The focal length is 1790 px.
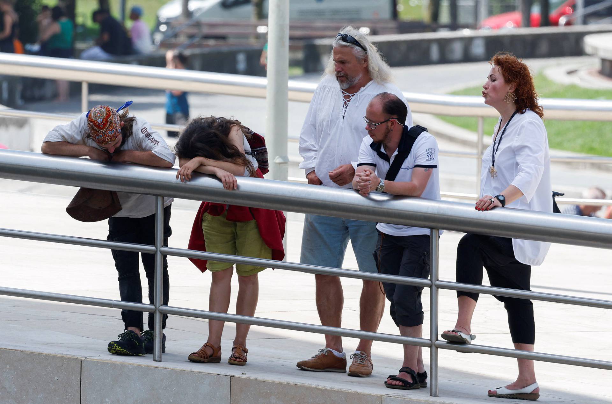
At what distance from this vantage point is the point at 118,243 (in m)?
8.07

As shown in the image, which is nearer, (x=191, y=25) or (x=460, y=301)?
(x=460, y=301)

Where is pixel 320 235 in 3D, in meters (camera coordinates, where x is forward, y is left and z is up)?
(9.42, -0.07, -0.18)

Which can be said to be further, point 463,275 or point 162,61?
point 162,61

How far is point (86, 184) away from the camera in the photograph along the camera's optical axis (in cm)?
815

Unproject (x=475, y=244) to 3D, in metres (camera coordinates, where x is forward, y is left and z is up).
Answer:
(8.20, -0.78, -0.19)

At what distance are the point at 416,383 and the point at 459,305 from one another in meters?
0.42

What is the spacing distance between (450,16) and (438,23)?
439cm

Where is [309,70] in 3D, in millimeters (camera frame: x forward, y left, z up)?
(52500, -98, 3854)

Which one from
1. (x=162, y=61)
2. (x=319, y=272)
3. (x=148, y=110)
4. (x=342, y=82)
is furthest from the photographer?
(x=162, y=61)

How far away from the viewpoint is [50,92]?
3809 centimetres

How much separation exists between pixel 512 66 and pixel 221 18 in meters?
58.0

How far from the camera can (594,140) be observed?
32469 mm

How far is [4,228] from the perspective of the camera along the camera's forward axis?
27.2ft

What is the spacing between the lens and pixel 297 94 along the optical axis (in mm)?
15680

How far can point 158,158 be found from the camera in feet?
27.5

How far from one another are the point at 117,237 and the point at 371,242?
4.27ft

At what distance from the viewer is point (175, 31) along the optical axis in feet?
204

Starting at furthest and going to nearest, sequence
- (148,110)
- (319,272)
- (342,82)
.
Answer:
1. (148,110)
2. (342,82)
3. (319,272)

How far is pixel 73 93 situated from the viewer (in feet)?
131

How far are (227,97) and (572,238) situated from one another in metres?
35.7

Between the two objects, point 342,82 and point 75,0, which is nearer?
point 342,82

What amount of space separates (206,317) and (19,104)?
92.4ft
